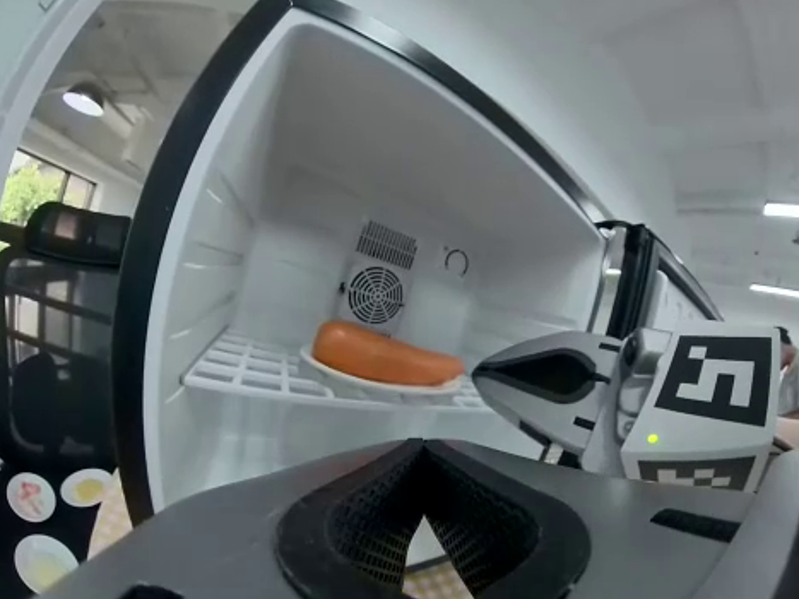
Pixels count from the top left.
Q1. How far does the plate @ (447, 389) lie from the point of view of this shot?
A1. ~25.7 cm

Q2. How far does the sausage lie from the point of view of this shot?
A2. ~21.9 cm

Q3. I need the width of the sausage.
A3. ~3.7 cm

